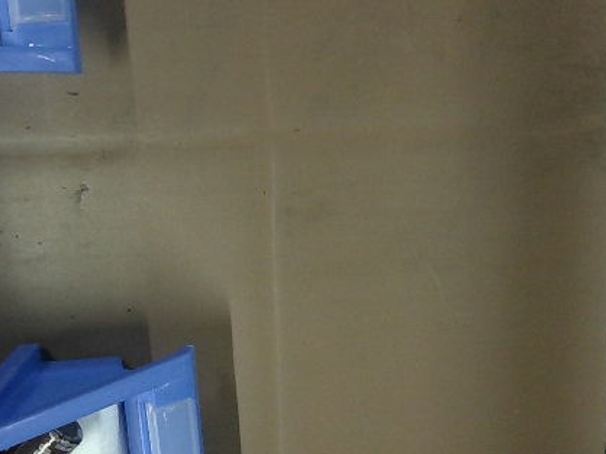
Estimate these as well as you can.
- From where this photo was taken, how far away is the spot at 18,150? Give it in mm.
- 408 mm.
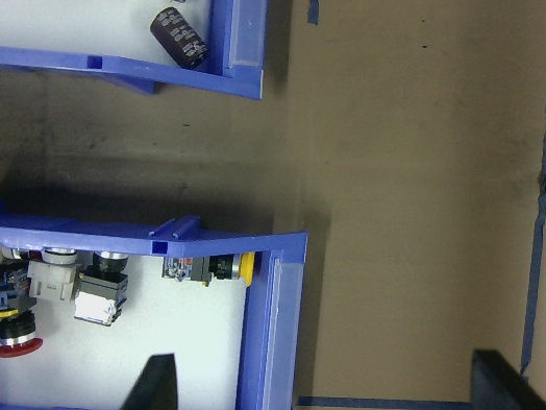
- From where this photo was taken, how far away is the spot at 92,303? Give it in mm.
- 417 mm.
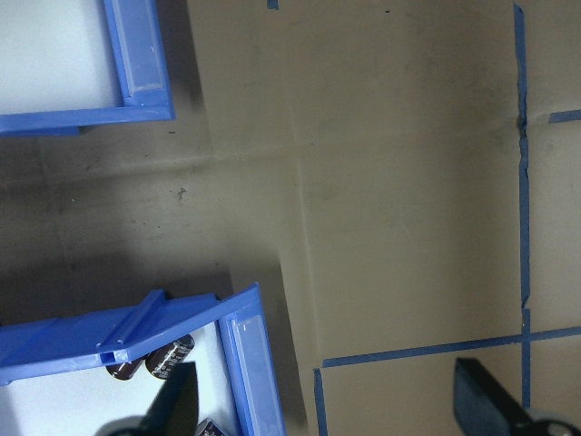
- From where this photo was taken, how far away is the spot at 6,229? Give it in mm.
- 430 mm.
